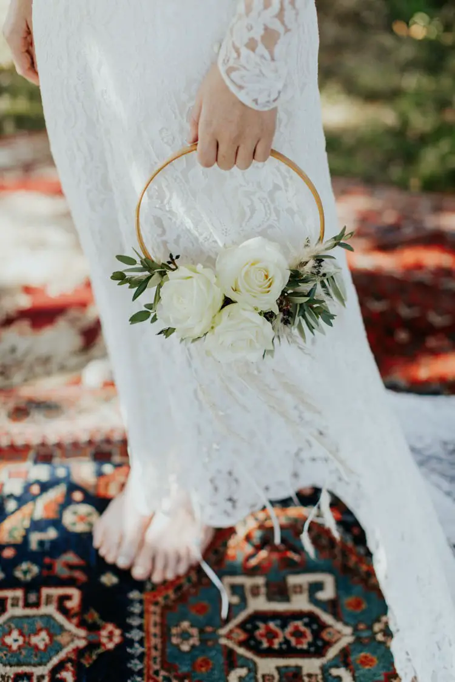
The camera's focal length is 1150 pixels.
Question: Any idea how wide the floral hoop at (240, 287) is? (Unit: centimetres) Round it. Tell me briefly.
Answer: Around 26 cm, I'd say.

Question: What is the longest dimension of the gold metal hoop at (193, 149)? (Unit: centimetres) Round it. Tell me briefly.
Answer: It's about 20 cm long.

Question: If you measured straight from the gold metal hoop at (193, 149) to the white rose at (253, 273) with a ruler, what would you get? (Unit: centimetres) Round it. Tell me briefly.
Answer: Roughly 16 cm in a straight line.

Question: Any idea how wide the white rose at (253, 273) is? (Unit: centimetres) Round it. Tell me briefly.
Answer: Around 8 cm across.

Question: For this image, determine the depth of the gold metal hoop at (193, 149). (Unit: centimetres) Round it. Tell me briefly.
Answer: About 134 cm.

